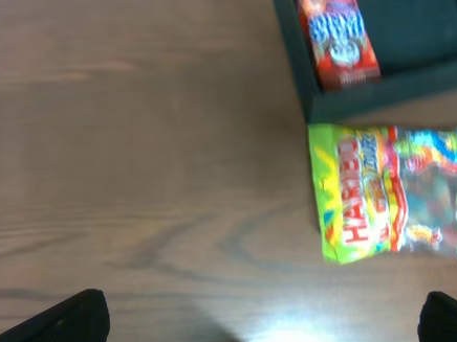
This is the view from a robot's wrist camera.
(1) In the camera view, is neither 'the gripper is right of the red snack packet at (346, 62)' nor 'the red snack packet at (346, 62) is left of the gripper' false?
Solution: no
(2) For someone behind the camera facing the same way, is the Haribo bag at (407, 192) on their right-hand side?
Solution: yes
